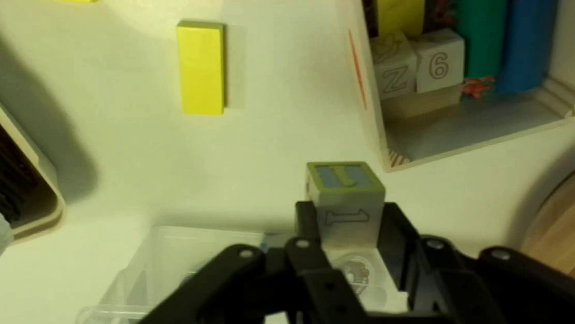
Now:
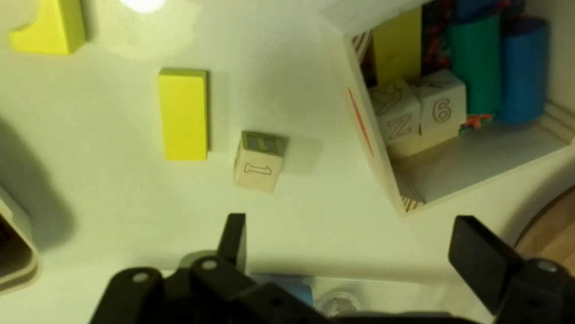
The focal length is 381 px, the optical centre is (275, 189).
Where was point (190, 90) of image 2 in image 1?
[206, 43]
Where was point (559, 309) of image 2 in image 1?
on the gripper
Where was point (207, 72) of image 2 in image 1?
[224, 25]
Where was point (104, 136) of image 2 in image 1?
[124, 89]
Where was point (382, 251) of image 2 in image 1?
hidden
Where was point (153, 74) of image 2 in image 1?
[171, 26]
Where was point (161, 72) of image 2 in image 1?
[179, 23]
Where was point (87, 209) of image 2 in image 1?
[109, 162]
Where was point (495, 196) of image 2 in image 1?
[515, 163]
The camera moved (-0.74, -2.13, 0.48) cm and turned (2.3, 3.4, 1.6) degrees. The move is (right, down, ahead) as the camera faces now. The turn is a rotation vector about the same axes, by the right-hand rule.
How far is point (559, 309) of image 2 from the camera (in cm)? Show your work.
In image 1: it moves with the camera, so can't triangulate
Depth by eye ≈ 9.0 cm
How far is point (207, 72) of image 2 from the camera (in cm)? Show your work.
In image 1: (224, 25)
Lens distortion: small
With the camera's turn undone = (224, 25) rotated by (-2.3, -3.4, -1.6) degrees = (197, 43)
Disparity in y = 43 - 72 = -29 px
Pixels from centre = 43 - 189 = -146 px
Depth = (focal length × move down - pixels from centre × move ahead) / disparity = (381 × (-2.13) - (-146) × 0.48) / (-29) = (-811.53 - (-70.08)) / (-29) = -741.45 / (-29) = 25.6 cm
